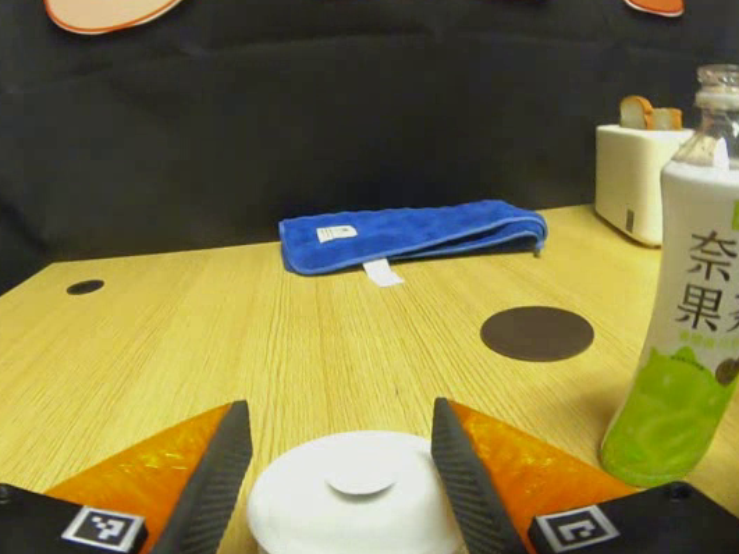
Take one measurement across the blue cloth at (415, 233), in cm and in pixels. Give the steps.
Actual size ≈ 35.9 cm
Opposite edges: (283, 248), (543, 219)
Size in the image = sqrt((543 - 283)^2 + (248 - 219)^2) = 262 px
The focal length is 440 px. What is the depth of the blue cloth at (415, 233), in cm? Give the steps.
Depth = focal length * actual size / size in the image = 440 * 35.9 / 262 = 60.3 cm
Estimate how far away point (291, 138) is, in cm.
63.6
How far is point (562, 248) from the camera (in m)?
0.529
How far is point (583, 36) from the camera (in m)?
0.541
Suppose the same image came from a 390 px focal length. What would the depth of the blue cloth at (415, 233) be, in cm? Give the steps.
Depth = focal length * actual size / size in the image = 390 * 35.9 / 262 = 53.4 cm
